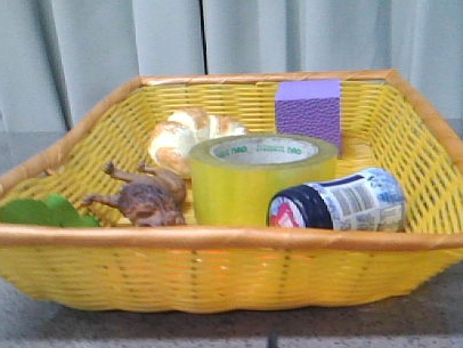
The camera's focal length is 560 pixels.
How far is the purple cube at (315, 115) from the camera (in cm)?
50.8
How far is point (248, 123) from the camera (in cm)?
60.2
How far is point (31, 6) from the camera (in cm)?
70.3
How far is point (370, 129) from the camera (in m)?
0.581
